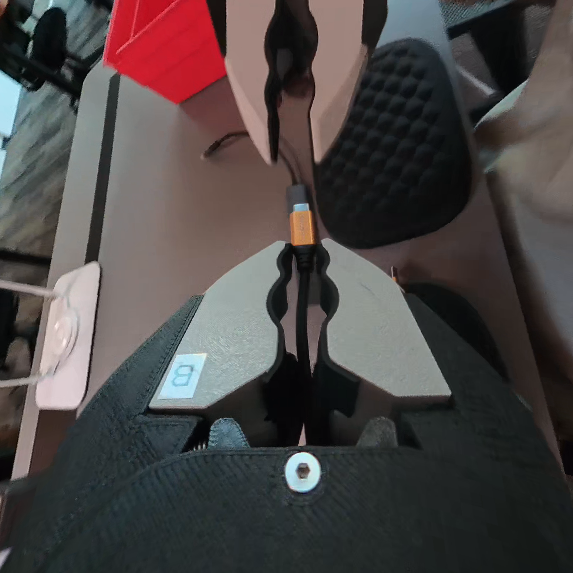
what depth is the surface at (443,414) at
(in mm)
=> 62 millimeters
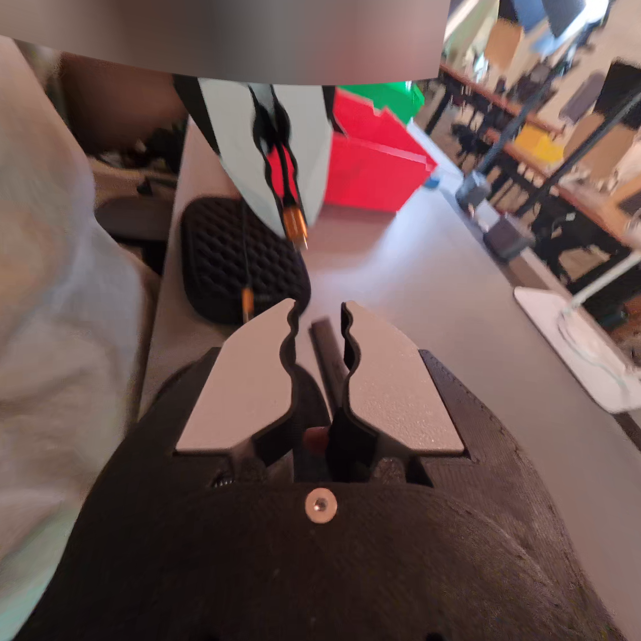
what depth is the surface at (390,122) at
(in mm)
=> 520 millimeters
